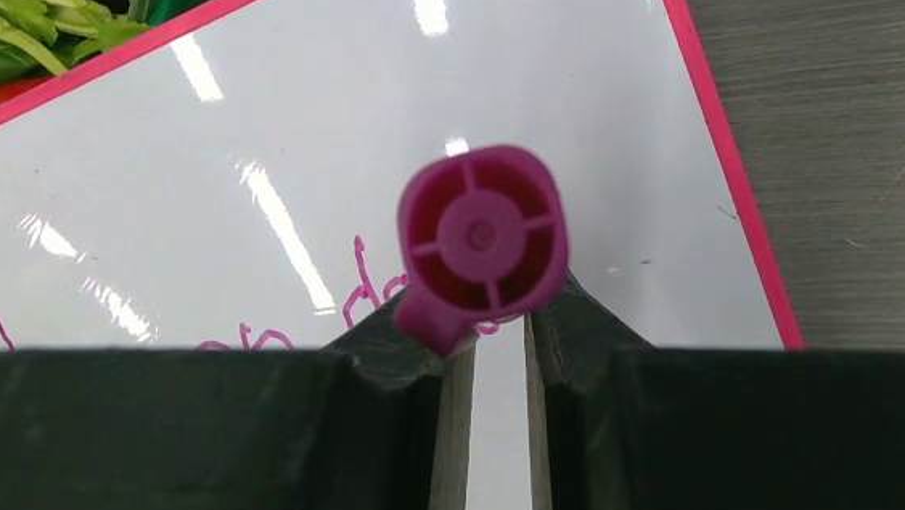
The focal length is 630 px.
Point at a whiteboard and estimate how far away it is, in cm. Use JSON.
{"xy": [200, 185], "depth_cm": 20.3}
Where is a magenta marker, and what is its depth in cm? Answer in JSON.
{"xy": [483, 229], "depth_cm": 6.8}
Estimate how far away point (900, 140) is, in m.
0.289
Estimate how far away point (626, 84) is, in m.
0.180
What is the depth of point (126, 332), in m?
0.225
